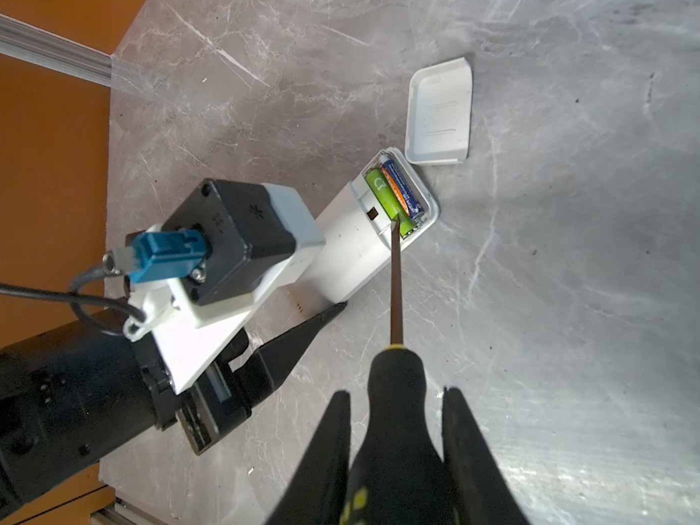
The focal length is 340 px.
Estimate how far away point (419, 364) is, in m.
0.10
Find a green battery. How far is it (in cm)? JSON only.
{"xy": [375, 178], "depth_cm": 20.7}
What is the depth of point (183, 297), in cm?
11.1
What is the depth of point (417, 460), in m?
0.07
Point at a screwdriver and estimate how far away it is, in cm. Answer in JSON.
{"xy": [399, 480], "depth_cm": 6.5}
